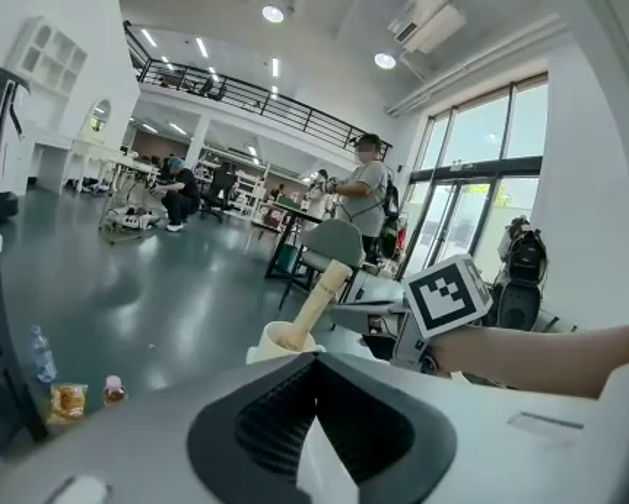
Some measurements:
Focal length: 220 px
Prompt: Pick the farther one: the point at 161,310 or the point at 308,40. Return JSON.
Response: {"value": "point at 308,40"}

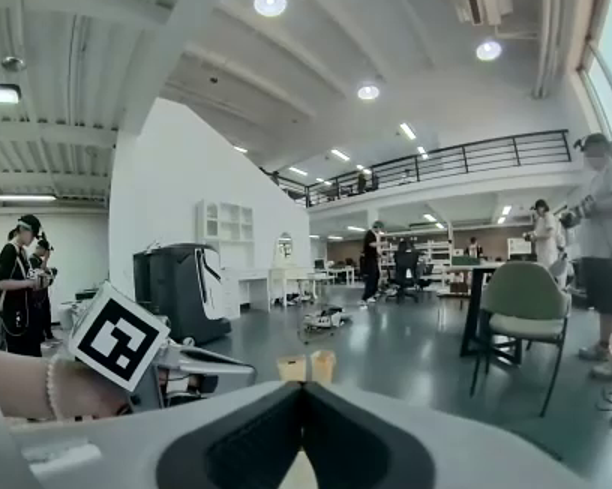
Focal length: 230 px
Prompt: Pick the farther one: the point at 375,174 or the point at 279,230. Return JSON.
Response: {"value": "point at 375,174"}

